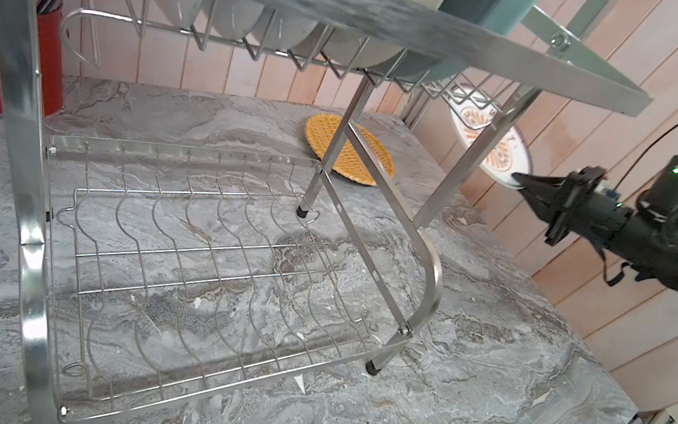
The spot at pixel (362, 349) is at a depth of 45.8 cm.
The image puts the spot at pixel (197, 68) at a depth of 66.4 cm.
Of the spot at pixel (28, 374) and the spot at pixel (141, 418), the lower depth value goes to the spot at pixel (28, 374).
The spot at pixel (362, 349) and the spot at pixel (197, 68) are 50.0 cm apart.
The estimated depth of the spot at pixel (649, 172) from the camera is 70.4 cm.
